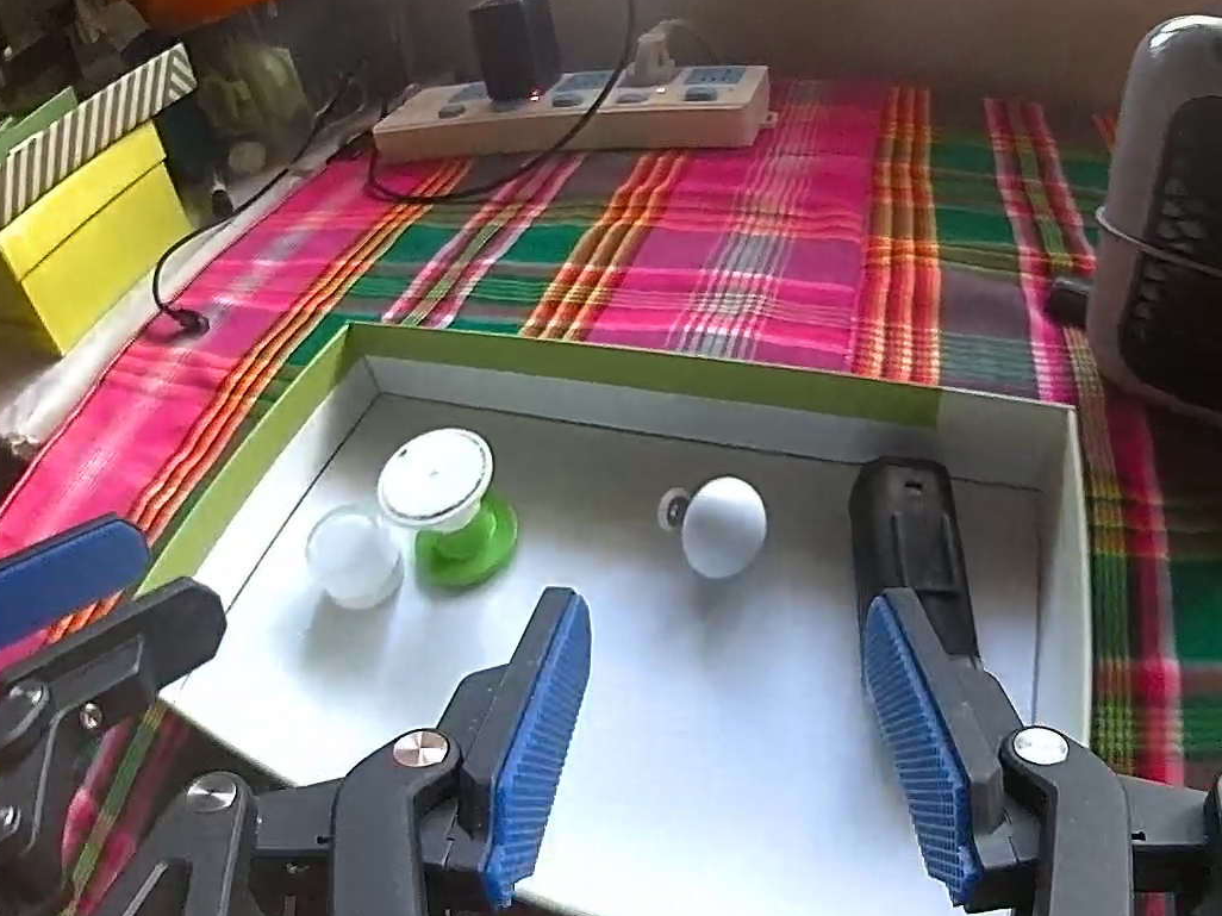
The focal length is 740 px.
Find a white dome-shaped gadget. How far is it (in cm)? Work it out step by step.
Position in the image: (716, 518)
Edges: (704, 485), (728, 577)
Size in pixels = √((728 - 704)² + (577 - 485)²) = 95 px
Real size ≈ 2.5 cm
Depth = focal length · real size / size in pixels = 740 · 2.5 / 95 = 19.5 cm
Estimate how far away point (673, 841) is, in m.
0.145
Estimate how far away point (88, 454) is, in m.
0.256
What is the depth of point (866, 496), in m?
0.187
